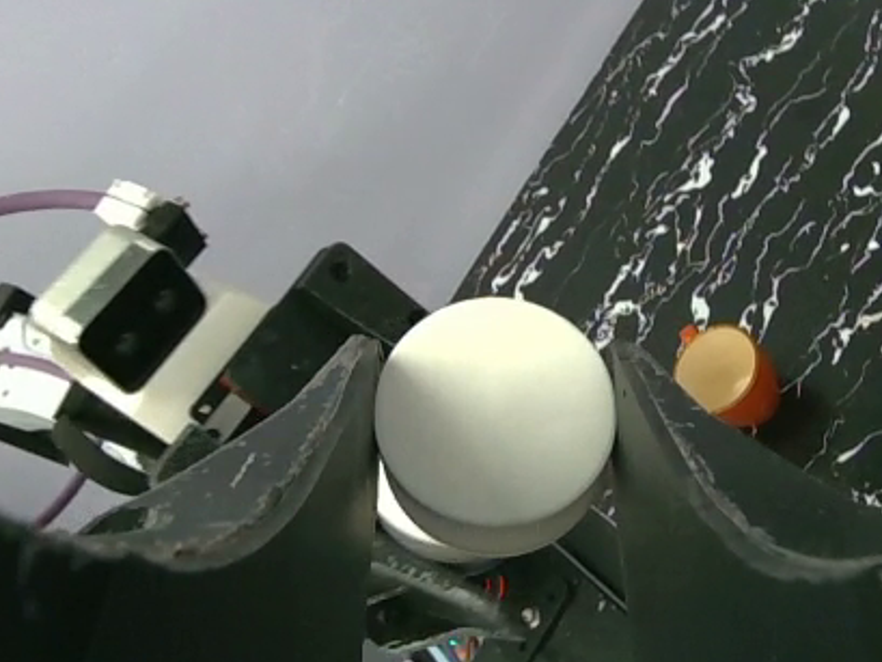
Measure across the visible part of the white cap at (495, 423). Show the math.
Actual size ≈ 4.0 cm
Edges: (495, 298), (495, 557)
Size in the image = 557 - 298 = 259 px
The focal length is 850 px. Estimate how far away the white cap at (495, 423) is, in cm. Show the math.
Distance = focal length · actual size / size in the image = 850 · 4.0 / 259 = 13.1 cm
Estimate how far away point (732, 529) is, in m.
0.076
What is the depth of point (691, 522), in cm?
8.6
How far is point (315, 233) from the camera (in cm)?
87.4
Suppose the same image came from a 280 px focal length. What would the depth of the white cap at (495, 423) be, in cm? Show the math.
Distance = focal length · actual size / size in the image = 280 · 4.0 / 259 = 4.3 cm
